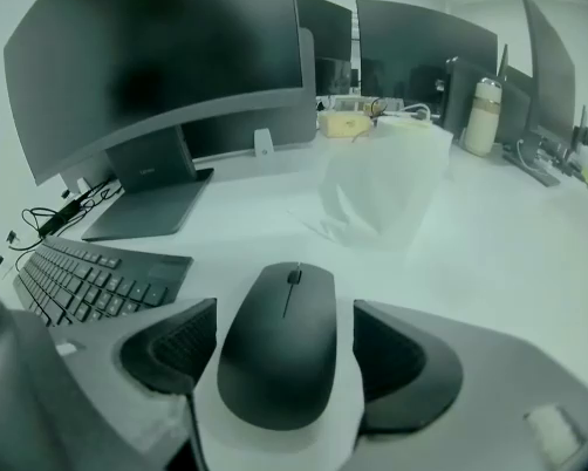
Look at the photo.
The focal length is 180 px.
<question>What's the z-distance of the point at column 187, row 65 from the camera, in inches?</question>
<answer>Approximately 4.4 in.</answer>
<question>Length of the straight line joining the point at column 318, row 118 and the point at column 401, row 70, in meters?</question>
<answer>I'd say 0.358 m.</answer>
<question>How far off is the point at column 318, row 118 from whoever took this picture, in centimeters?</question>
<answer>Depth: 47.3 cm.</answer>
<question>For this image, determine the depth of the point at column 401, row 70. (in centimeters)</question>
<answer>Estimated at 40.2 cm.</answer>
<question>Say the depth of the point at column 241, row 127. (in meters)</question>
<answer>The depth is 0.326 m.</answer>
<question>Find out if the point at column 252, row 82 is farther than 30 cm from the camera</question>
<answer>Nope.</answer>
